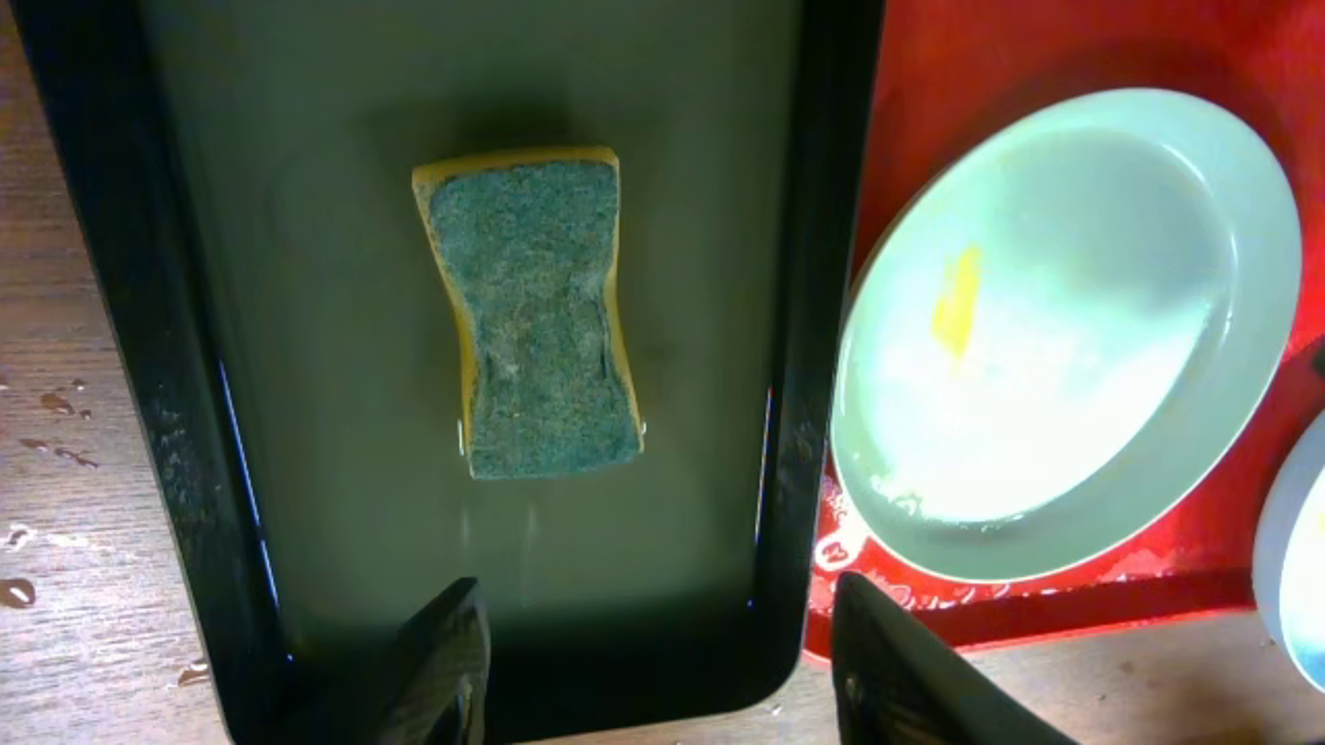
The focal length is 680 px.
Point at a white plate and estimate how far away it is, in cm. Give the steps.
Pixel: (1069, 321)
Edges: (872, 524), (1257, 139)
Span in the image = sqrt((1257 - 872)**2 + (524 - 139)**2) = 544 px
Actual span ~ 18.6 cm
Depth = focal length * actual span / span in the image = 680 * 18.6 / 544 = 23.3 cm
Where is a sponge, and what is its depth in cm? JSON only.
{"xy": [518, 207], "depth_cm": 17.7}
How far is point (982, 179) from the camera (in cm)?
22.6
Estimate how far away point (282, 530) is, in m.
0.224
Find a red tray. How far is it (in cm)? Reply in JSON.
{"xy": [986, 61], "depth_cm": 21.4}
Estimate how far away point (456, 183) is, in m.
0.172
